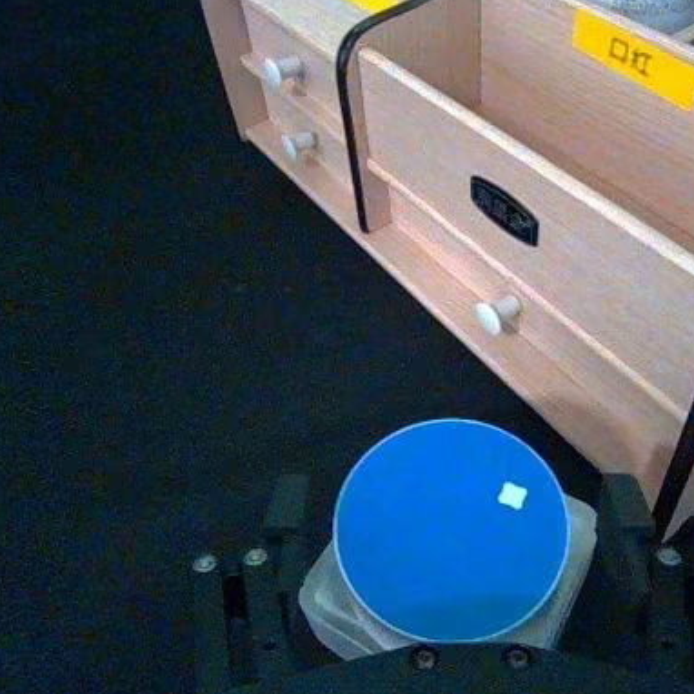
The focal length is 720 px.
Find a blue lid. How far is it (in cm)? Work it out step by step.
Pixel: (449, 516)
Edges: (335, 531), (567, 531)
Size in the image = 567 − 335 = 232 px
True size ≈ 5.1 cm
Distance = focal length × true size ÷ size in the image = 720 × 5.1 ÷ 232 = 15.8 cm
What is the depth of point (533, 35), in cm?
25.5
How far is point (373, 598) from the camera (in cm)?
15.0
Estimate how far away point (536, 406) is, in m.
0.241
